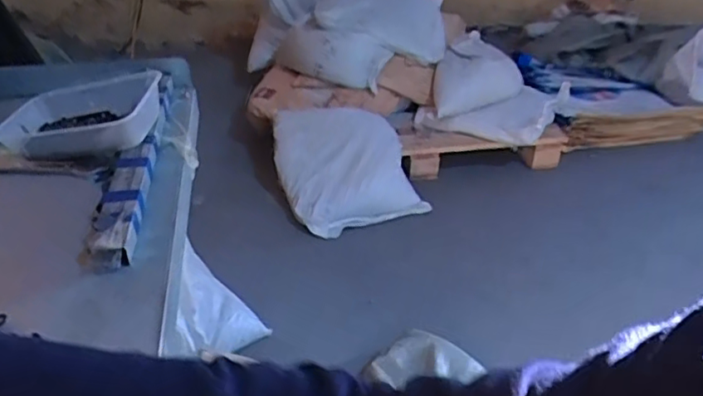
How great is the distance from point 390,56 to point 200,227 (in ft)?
2.80

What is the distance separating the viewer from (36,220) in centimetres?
53.7

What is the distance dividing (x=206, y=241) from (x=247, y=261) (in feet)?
0.47

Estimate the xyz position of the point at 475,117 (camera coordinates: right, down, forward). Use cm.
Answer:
(43.4, -28.3, 213.5)

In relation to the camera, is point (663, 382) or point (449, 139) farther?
point (449, 139)

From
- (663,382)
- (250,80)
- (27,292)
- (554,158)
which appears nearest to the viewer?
(663,382)

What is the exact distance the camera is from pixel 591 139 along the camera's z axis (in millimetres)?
2449

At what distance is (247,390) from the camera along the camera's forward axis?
31.5cm

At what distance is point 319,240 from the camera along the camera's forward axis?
1.85 m

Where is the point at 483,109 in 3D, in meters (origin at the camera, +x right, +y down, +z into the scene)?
(0.467, -0.315, 2.155)

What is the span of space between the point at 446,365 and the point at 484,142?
94.6cm

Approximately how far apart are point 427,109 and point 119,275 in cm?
174.1

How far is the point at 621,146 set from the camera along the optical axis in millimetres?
2462

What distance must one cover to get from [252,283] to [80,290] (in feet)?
4.85

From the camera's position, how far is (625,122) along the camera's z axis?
8.431 feet

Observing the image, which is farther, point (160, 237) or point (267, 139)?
point (267, 139)

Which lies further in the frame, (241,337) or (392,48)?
(392,48)

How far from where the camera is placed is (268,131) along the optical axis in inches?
80.84

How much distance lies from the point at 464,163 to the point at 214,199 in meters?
0.85

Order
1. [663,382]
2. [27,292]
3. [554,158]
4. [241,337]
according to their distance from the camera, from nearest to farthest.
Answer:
[663,382] → [27,292] → [241,337] → [554,158]

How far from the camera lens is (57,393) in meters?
0.30

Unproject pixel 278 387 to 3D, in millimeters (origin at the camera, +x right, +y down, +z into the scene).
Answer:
(-39, 101, 323)

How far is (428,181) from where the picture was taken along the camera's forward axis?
2.04 meters
